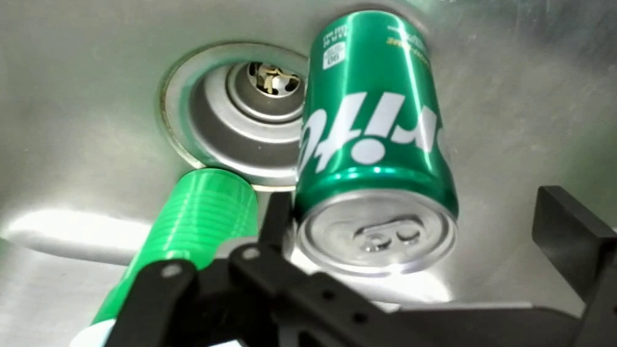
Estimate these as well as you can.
Question: What's the camera's distance to the green cup at pixel (195, 222)? (Unit: cm)
Answer: 25.8 cm.

Question: checking depth order, pixel (128, 242) or the green can at pixel (373, 118) nearer the camera?
Answer: The green can at pixel (373, 118).

Question: distance camera pixel (91, 12)
(Unit: cm)
Answer: 21.0 cm.

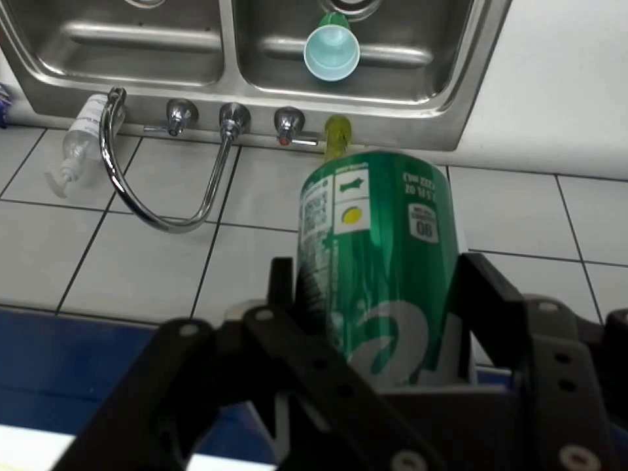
Question: What's the camera's distance to pixel (569, 260)? (Unit: cm)
Answer: 81.6 cm.

Question: checking depth order, the green can at pixel (384, 261) or pixel (417, 51) nearer the camera?
Answer: The green can at pixel (384, 261).

Question: distance camera pixel (4, 346)
(Unit: cm)
Answer: 30.7 cm.

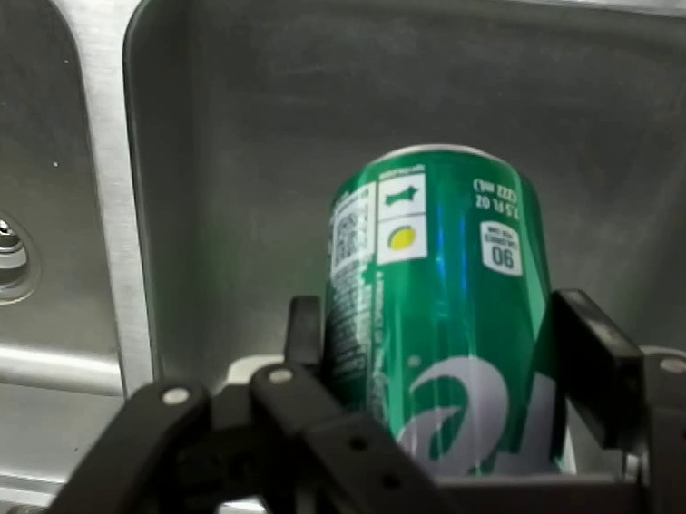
Question: What's the camera's distance to pixel (183, 82)? (Unit: cm)
Answer: 41.2 cm.

Question: checking depth order, pixel (48, 227) or the can at pixel (441, 302) nearer the camera?
Answer: The can at pixel (441, 302).

Question: distance camera pixel (463, 187)
(Unit: cm)
Answer: 15.5 cm.

